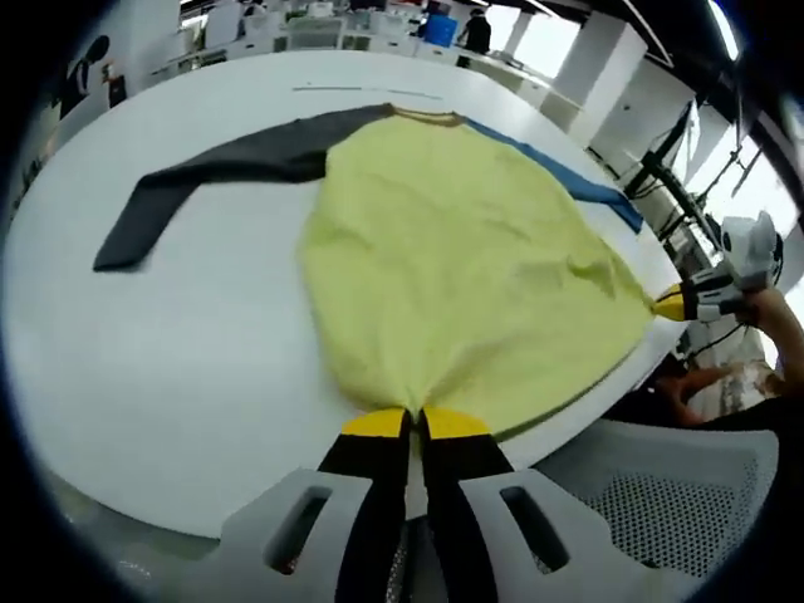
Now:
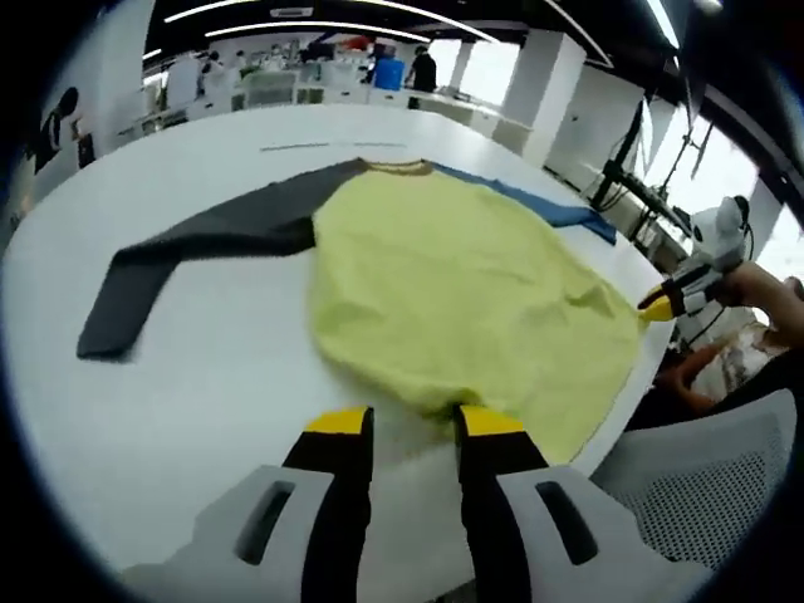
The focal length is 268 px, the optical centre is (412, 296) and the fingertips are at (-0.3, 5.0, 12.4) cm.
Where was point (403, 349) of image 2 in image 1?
[382, 279]
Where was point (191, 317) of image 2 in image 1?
[202, 233]
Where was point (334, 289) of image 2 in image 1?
[332, 215]
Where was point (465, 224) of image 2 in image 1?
[480, 176]
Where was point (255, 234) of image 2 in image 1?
[273, 163]
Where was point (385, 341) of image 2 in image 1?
[366, 268]
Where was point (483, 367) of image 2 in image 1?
[456, 310]
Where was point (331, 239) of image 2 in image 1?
[340, 171]
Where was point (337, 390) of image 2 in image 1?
[310, 309]
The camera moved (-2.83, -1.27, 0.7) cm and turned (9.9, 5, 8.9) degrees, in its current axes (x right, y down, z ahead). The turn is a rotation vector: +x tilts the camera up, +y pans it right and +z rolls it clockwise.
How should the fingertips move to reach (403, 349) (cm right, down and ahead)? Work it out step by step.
In image 1: (382, 279)
Lens distortion: small
Without the rotation = (382, 279) rotated by (-9.9, -5, -8.9) degrees = (359, 332)
Shift in x = 359 - 403 = -44 px
Pixels from centre = 359 - 412 = -53 px
Depth = (focal length * move right - pixels from centre * move ahead) / shift = (268 * (-2.83) - (-53) * 0.7) / (-44) = (-758.44 - (-37.1)) / (-44) = -721.34 / (-44) = 16.4 cm
Right of the camera = (x - centre x) * depth / focal length = (403 - 412) * 16.4 / 268 = -0.6 cm
Down from the camera = (y - centre y) * depth / focal length = (349 - 296) * 16.4 / 268 = 3.2 cm
From the fingertips = (right, down, depth) - fingertips = (-0.6, 3.2, 16.4) - (-0.3, 5.0, 12.4) = (-0.3, -1.8, 4.0) cm
Between the fingers? no
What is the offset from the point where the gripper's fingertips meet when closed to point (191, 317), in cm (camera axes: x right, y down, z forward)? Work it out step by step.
In image 1: (202, 233)
Lens distortion: too large to triangulate
Depth ~ 14.3 cm
Right of the camera ~ -15.9 cm
Down from the camera ~ 1.5 cm
From the fingertips = (right, down, depth) - fingertips = (-15.9, 1.5, 14.3) - (-0.3, 5.0, 12.4) = (-15.6, -3.5, 1.9) cm
Between the fingers? no
